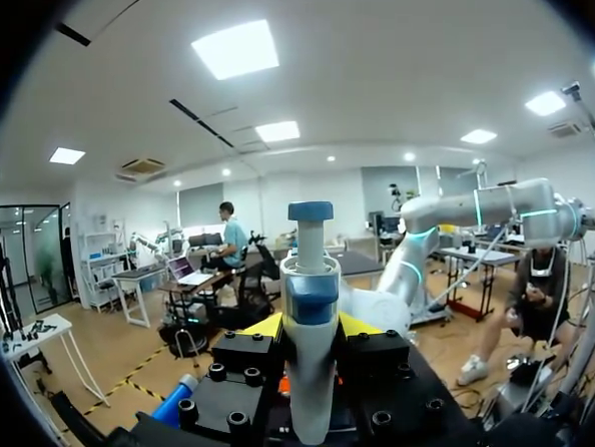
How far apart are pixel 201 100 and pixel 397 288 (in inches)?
95.25

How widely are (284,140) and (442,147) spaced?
3.222 meters

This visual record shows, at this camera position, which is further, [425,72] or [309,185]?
[309,185]

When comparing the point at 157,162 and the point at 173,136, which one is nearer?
the point at 173,136

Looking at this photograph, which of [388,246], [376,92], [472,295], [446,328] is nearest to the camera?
[446,328]

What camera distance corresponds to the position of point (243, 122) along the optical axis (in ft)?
8.579

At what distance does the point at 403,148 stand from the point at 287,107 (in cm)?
262.3

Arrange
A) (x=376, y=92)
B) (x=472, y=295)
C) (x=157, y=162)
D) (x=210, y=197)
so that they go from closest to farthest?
1. (x=376, y=92)
2. (x=472, y=295)
3. (x=157, y=162)
4. (x=210, y=197)

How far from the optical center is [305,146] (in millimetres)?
3733

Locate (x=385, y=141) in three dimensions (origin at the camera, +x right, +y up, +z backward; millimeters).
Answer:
(1630, 1566, -3575)

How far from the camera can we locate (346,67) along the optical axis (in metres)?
1.576

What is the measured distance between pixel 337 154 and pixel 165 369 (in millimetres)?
4522

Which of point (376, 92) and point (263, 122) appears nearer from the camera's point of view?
point (376, 92)

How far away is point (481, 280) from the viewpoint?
8.288 feet

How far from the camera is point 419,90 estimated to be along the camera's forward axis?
1803 mm

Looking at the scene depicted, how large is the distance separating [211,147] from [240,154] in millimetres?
672

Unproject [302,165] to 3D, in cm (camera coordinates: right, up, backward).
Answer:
(9.9, 136.5, -491.7)

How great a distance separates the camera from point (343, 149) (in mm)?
3901

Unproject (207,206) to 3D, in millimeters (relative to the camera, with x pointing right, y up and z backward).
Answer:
(-2538, 486, -5648)

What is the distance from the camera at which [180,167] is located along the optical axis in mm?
3885

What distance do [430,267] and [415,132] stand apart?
2850 millimetres

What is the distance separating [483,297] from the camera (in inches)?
60.44

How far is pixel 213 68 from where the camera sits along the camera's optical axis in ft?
4.355
